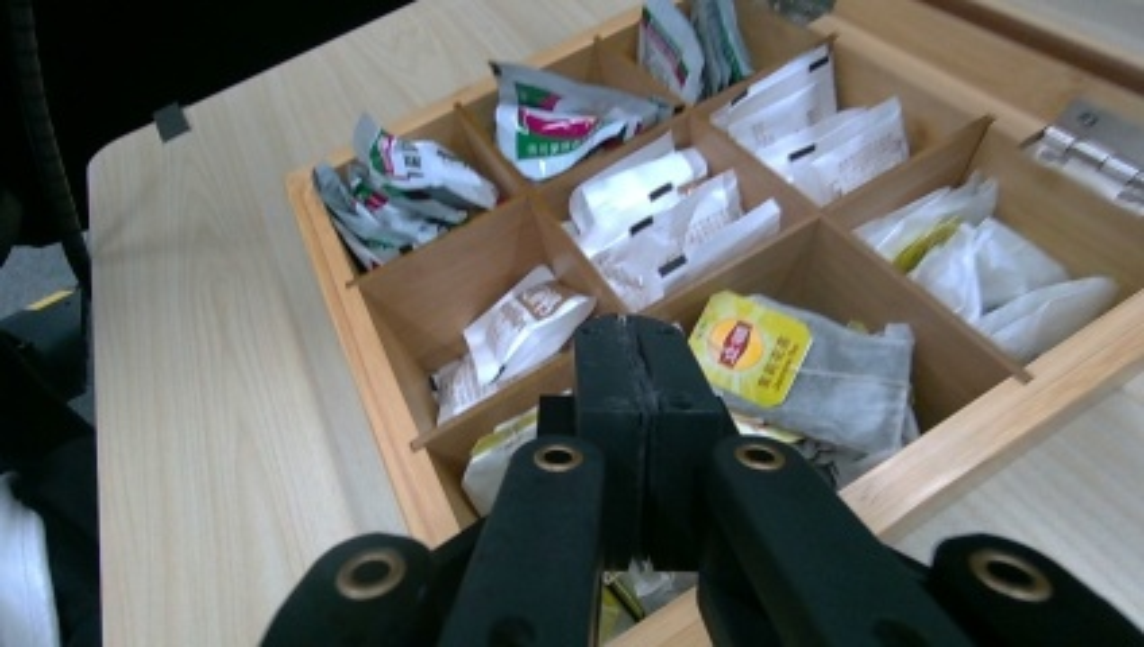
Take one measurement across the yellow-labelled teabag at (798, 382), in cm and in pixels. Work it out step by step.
True size ≈ 3.5 cm
Edges: (789, 430), (813, 314)
Apparent size = √((813 - 789)² + (430 - 314)²) = 118 px
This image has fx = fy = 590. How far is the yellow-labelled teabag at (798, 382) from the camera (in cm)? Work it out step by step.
Distance from the camera = focal length × true size / apparent size = 590 × 3.5 / 118 = 17.5 cm
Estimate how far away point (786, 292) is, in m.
0.201
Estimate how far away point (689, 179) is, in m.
0.220
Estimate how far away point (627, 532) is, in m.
0.082
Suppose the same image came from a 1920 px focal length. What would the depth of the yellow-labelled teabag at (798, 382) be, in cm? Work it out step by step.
Distance from the camera = focal length × true size / apparent size = 1920 × 3.5 / 118 = 56.9 cm
